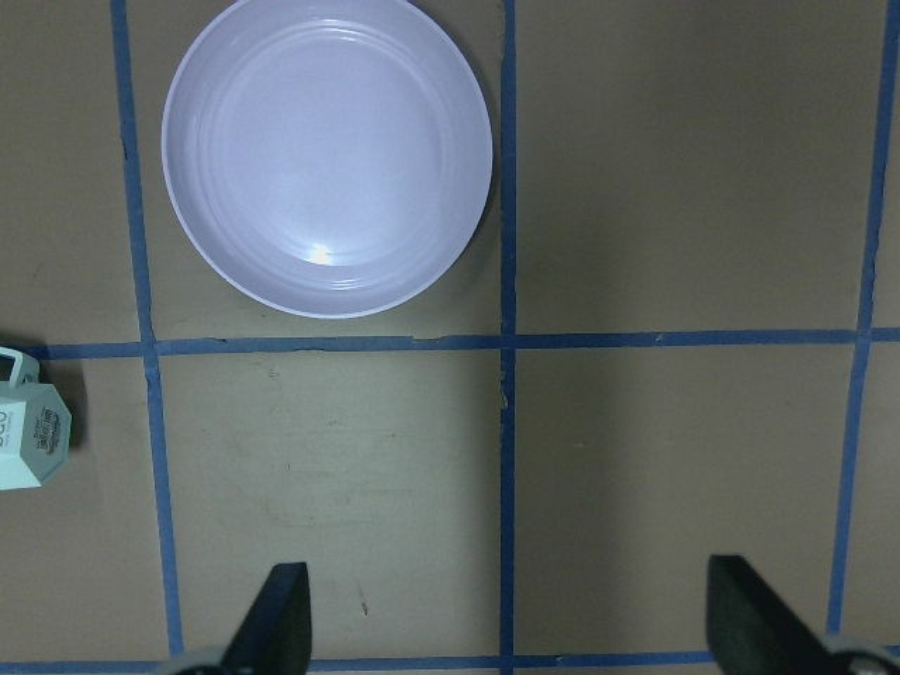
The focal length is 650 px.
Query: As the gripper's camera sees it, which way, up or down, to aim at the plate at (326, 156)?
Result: Up.
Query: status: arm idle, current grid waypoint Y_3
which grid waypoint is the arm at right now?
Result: waypoint Y_3
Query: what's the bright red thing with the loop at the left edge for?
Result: the thing with the loop at the left edge is pale mint green, not red, and i can't tell what it's for.
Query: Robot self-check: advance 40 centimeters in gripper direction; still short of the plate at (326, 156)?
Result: No.
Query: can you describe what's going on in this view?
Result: a round, pale lavender plate sits empty on a tan surface marked into a grid with blue lines. at the left edge there's part of a mint green object with a handle-like loop and some printing on it. two dark gripper fingers show at the bottom.
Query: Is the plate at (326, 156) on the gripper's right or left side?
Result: Left.
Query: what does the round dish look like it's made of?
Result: probably smooth plastic
